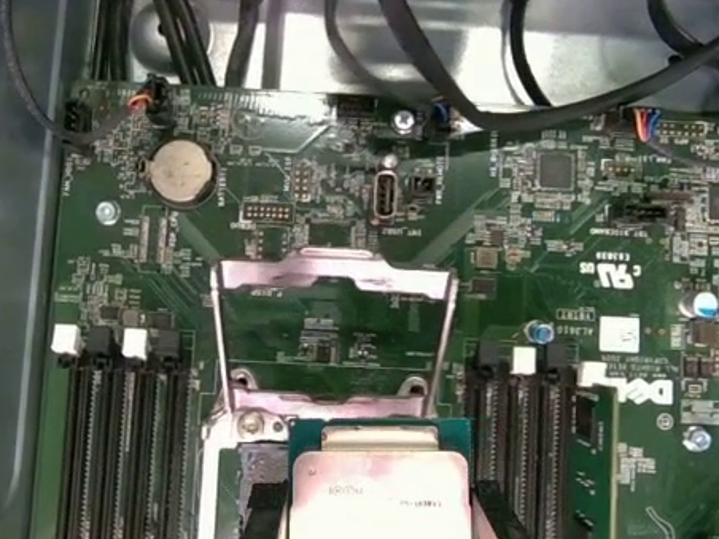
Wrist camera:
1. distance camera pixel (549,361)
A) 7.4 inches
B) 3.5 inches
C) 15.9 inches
A) 7.4 inches
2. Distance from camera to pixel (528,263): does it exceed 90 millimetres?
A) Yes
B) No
A) Yes
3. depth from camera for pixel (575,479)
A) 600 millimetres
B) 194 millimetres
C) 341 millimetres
B) 194 millimetres
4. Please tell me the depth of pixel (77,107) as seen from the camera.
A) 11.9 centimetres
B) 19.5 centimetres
B) 19.5 centimetres
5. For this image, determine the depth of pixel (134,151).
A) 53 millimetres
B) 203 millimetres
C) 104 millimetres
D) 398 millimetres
B) 203 millimetres
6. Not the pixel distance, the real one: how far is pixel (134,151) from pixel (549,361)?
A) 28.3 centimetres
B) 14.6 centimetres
B) 14.6 centimetres
